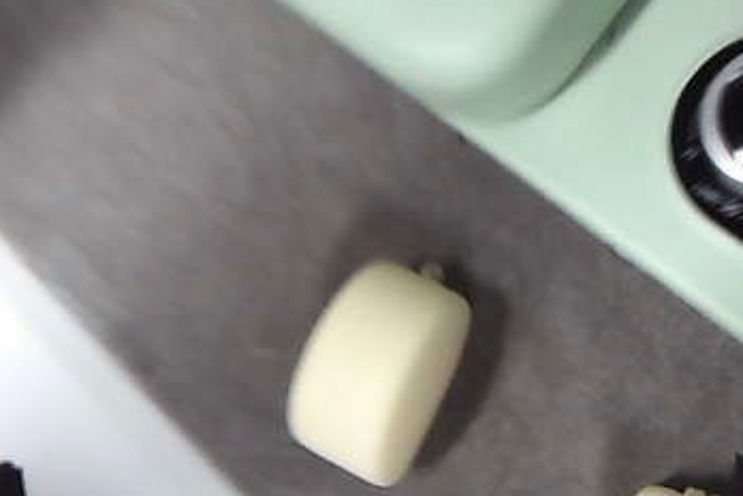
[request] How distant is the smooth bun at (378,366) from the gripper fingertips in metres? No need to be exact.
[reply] 0.16
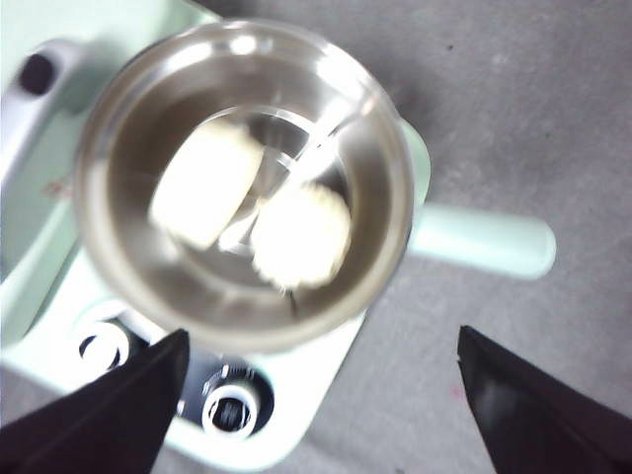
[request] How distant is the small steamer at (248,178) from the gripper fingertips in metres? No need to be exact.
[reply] 0.12
